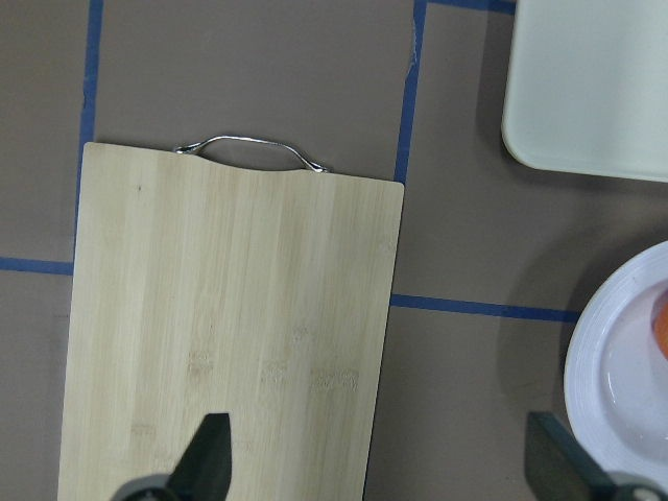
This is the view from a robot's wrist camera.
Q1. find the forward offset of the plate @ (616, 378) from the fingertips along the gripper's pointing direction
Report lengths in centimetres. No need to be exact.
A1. 26cm

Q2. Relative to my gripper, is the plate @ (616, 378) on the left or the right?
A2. right

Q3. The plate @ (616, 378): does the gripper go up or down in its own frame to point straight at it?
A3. down

